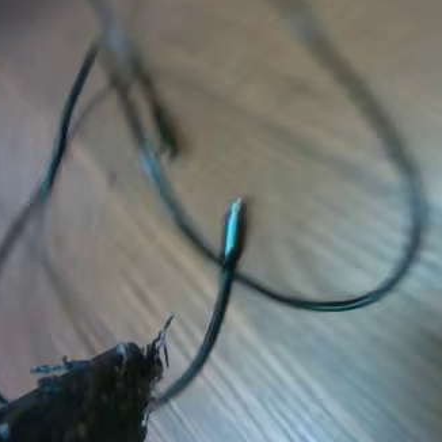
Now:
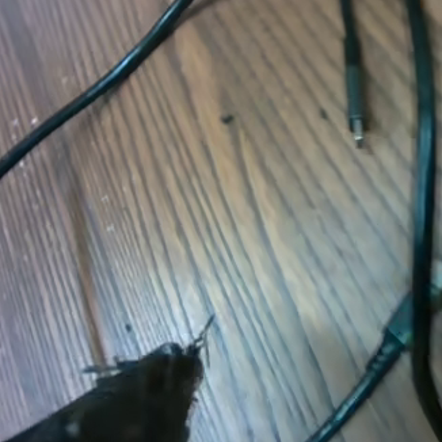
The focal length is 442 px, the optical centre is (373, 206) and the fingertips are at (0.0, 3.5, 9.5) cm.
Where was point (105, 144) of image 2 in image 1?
[54, 225]
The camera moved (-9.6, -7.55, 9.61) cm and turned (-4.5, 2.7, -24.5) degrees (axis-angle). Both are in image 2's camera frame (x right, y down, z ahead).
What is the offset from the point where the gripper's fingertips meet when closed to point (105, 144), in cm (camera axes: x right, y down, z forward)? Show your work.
Same point in image 1: (54, 225)
Lens distortion: small
Without the rotation = (54, 225) rotated by (4.5, -2.7, 24.5) degrees = (47, 46)
Disparity in y = 46 - 144 = -98 px
Pixels from centre = 46 - 206 = -160 px
Depth = (focal length × move down - pixels from centre × move ahead) / disparity = (442 × (-7.55) - (-160) × 9.61) / (-98) = (-3337.1 - (-1537.6)) / (-98) = -1799.5 / (-98) = 18.4 cm
Right of the camera = (x - centre x) × depth / focal length = (105 - 373) × 18.4 / 442 = -11.2 cm
Down from the camera = (y - centre y) × depth / focal length = (144 - 206) × 18.4 / 442 = -2.6 cm
From the fingertips = (right, down, depth) - fingertips = (-11.2, -2.6, 18.4) - (0.0, 3.5, 9.5) = (-11.2, -6.1, 8.9) cm
Between the fingers? no
